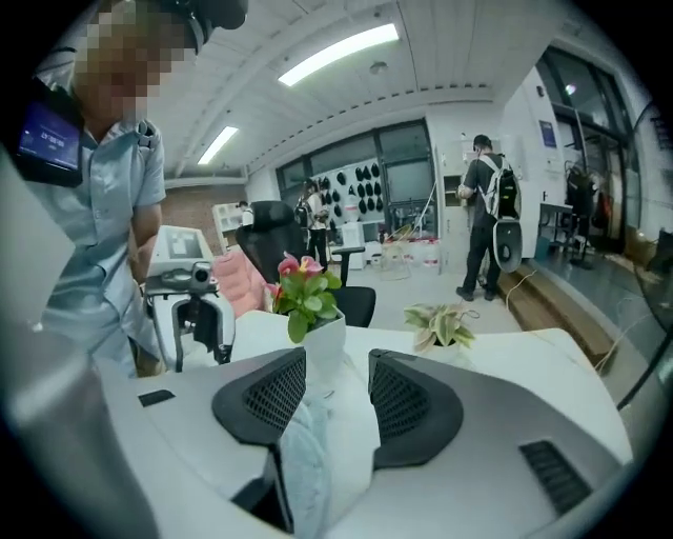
point (431, 187) vs point (470, 305), which is further away
Answer:
Point (431, 187), I'd say.
Compare the depth of point (194, 212) and point (426, 140). Which is farther?
Answer:
Point (194, 212) is farther.
Of point (368, 241) and point (280, 415), which lies nearer to the camera?
Answer:
Point (280, 415) is closer to the camera.
Could you check if point (361, 233) is closer to the camera than 4 metres?
Answer:
yes
Give me the direct distance from point (368, 241) to point (194, 212). Measure in meters.
Answer:
Estimated: 4.05 metres.
